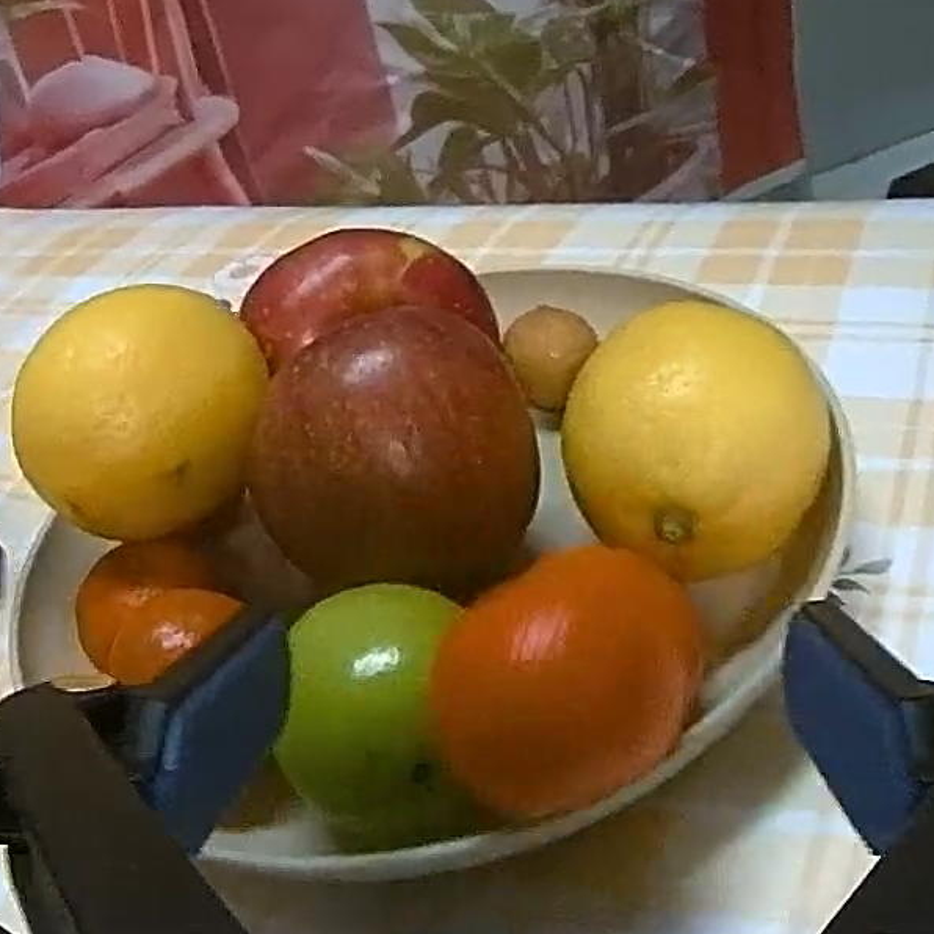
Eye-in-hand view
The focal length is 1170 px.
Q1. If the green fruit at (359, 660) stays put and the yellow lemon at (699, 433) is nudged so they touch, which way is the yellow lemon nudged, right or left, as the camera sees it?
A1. left

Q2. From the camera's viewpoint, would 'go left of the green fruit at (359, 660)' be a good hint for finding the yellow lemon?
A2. no

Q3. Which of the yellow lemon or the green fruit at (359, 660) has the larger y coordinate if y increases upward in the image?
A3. the yellow lemon

